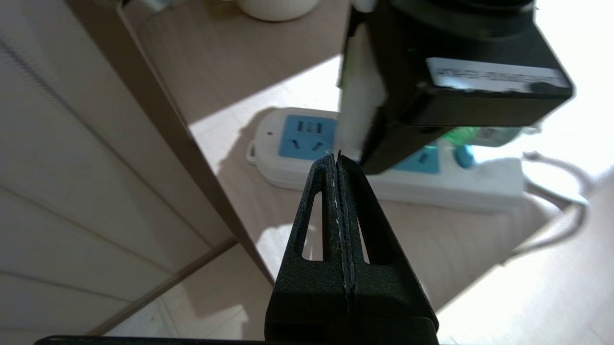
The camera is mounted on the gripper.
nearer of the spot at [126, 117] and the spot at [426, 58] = The spot at [426, 58]
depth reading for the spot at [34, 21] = 11 inches
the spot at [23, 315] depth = 21 inches
